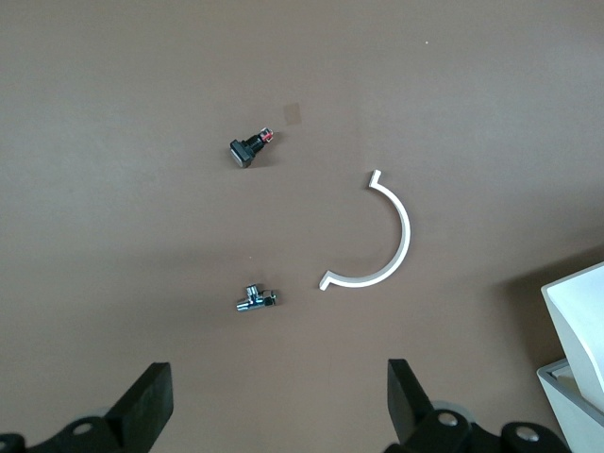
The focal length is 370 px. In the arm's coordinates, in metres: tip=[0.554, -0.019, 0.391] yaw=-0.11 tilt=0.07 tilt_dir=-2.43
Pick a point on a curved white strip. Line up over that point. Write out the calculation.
Curved white strip: pixel (351, 282)
Where the gripper would land: (311, 235)
Error right in the picture ≈ 0.059 m
Error up in the picture ≈ -0.071 m
Picture right, in the arm's axes = (cos(yaw), sin(yaw)) = (cos(-0.11), sin(-0.11)) = (0.994, -0.110)
Picture up, in the arm's axes = (-sin(yaw), cos(yaw)) = (0.110, 0.994)
Move = error right × picture right + error up × picture up = 0.059 × (0.994, -0.110) + (-0.071) × (0.110, 0.994) = (0.051, -0.077) m
Goal = tip + move = (0.554, -0.019) + (0.051, -0.077) = (0.605, -0.096) m
Distance to move = √(0.051² + (-0.077)²) = 0.092 m
Already lined up (within 0.02 m)? 0.092 ≥ 0.02, so no
